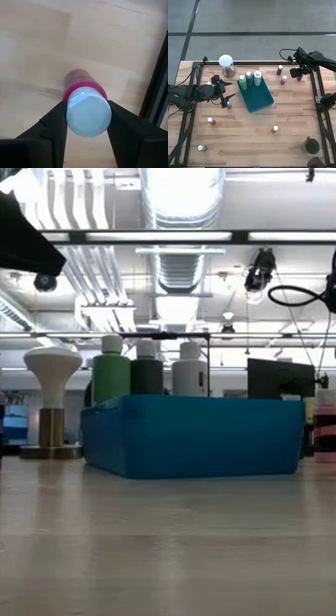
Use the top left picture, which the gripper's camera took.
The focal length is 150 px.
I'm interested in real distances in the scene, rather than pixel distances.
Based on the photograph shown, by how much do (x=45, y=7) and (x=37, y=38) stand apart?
3.5 centimetres

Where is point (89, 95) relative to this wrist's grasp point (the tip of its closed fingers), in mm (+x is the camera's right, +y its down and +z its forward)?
(-1, -11, -20)

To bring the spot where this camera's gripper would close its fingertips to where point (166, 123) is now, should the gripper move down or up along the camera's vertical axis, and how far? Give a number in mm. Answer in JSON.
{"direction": "down", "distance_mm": 36}

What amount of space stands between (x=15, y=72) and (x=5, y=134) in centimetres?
8.2

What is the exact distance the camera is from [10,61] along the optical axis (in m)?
0.17

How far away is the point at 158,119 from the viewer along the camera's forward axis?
192mm

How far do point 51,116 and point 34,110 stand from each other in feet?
0.39

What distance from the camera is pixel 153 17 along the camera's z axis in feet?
0.60

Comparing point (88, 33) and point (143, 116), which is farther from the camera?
point (143, 116)

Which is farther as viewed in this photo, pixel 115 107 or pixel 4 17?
pixel 4 17

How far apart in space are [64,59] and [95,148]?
0.420 ft

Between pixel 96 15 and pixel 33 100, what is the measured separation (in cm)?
12.5

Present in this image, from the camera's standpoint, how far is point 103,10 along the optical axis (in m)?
0.17

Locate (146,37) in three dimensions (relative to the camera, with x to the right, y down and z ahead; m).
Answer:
(0.076, -0.056, 0.187)

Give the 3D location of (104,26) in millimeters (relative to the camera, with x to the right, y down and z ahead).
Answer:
(24, -66, 176)

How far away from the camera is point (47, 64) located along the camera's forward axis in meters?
0.18

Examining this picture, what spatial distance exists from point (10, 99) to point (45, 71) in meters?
0.05

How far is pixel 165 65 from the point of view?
0.18 m

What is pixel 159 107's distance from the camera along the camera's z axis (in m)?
0.19

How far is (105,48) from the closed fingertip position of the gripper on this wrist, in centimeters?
9.6

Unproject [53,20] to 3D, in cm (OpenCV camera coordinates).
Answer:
(-3.4, -7.1, 16.6)

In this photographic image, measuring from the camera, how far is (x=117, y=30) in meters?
0.18

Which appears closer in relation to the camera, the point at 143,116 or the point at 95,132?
the point at 95,132

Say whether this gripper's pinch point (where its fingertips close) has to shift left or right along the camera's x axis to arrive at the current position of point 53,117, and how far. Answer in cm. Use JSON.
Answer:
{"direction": "left", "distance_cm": 2.0}

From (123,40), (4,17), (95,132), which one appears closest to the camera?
(95,132)

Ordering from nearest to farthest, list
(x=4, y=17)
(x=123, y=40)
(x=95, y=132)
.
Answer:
(x=95, y=132), (x=4, y=17), (x=123, y=40)

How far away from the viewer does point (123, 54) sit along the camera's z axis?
18.7 centimetres
